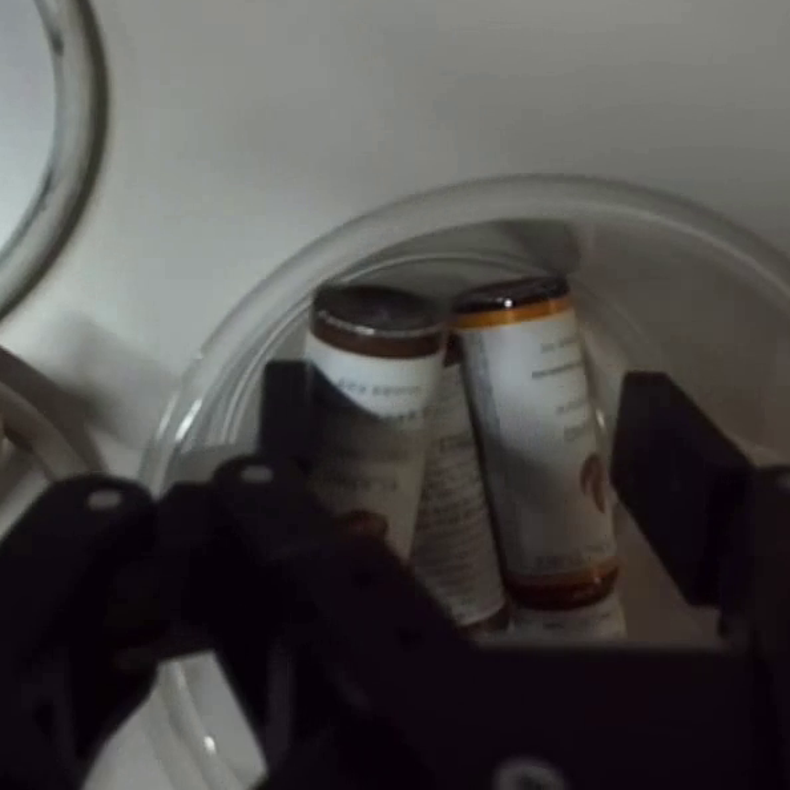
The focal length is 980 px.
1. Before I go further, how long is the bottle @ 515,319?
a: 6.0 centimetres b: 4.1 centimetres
a
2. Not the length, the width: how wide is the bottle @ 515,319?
2.1 centimetres
